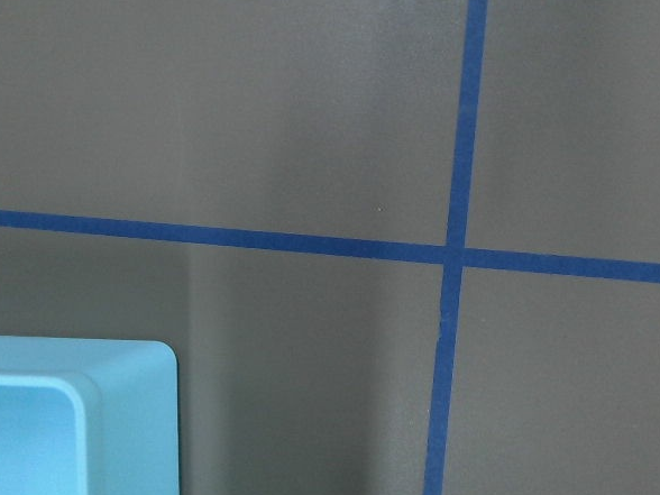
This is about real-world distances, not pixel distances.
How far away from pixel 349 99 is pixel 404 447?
0.20 m

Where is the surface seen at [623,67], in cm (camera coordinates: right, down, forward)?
(15.0, -9.2, 26.3)

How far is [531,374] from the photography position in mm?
279

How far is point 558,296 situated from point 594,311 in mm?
20

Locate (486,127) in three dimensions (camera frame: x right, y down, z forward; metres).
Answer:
(0.083, -0.064, 0.274)

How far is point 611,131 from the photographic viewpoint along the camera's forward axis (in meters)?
0.27

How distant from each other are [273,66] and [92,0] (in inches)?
4.54

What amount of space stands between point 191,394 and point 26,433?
0.348ft

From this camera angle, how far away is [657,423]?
0.895ft

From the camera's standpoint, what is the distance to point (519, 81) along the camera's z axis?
10.62 inches

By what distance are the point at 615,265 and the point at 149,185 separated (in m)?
0.26

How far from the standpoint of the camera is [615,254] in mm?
270

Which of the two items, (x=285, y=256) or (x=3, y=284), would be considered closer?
(x=285, y=256)

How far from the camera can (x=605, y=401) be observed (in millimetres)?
275

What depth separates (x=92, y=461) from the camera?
0.676 ft

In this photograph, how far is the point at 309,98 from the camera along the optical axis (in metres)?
0.28

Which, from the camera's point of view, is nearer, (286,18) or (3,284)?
(286,18)

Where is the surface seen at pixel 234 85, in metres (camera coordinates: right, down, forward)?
(-0.054, -0.091, 0.289)

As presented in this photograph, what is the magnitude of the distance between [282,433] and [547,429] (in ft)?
0.48

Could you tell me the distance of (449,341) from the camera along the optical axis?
284 millimetres
